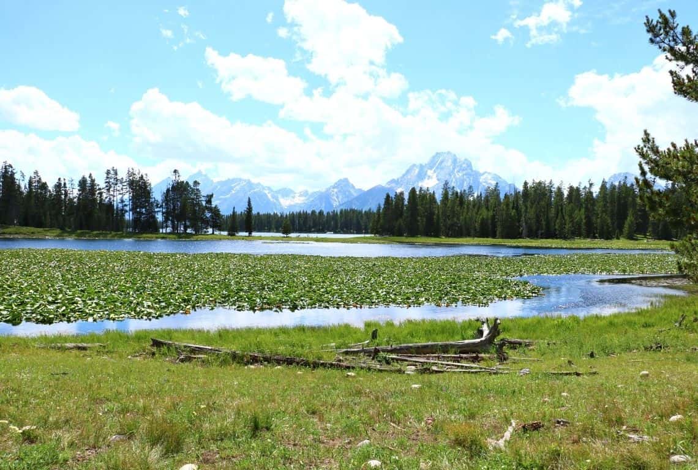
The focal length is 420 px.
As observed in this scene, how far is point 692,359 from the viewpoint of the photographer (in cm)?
1402

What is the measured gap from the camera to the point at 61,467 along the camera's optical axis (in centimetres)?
581

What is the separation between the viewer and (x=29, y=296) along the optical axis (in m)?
26.0

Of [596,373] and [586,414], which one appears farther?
[596,373]

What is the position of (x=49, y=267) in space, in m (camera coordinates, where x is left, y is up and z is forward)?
(29.00, -3.18, 40.72)

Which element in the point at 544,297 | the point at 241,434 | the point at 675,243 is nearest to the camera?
the point at 241,434

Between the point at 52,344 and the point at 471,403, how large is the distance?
1598cm

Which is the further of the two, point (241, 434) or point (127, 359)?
point (127, 359)

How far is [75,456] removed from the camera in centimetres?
621

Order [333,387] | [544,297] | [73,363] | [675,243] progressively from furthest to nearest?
[544,297] > [675,243] > [73,363] > [333,387]

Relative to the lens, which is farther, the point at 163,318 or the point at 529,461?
the point at 163,318

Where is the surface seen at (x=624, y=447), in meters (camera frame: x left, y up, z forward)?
(-4.04, -3.10, 6.14)

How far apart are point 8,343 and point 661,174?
84.8 ft

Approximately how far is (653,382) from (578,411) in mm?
3834

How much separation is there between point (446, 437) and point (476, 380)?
4.54 m

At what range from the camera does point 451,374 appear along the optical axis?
12.7 m

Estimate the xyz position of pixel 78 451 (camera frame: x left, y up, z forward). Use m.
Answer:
(4.09, -3.27, 6.33)

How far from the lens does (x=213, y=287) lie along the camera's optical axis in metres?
31.9

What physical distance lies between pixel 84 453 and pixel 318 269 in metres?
38.0

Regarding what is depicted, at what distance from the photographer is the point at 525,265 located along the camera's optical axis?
5697 centimetres

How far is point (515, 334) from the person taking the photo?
2006 cm

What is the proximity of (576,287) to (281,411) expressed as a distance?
39204 millimetres

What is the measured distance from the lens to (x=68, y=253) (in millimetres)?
59000
